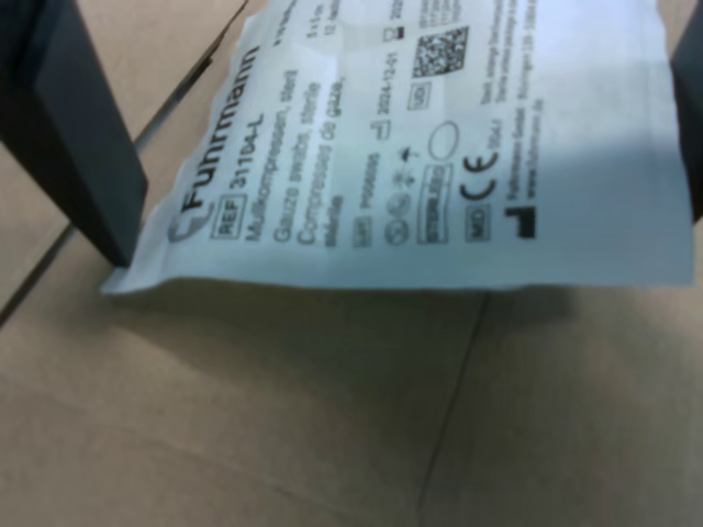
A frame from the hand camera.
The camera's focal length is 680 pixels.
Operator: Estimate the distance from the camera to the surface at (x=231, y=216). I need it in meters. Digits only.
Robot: 0.109
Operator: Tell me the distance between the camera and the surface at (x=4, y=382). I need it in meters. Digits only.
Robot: 0.106
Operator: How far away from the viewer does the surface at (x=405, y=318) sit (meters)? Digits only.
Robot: 0.118
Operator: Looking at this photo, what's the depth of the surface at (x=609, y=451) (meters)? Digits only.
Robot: 0.106
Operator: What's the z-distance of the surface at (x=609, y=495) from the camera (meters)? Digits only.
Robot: 0.102
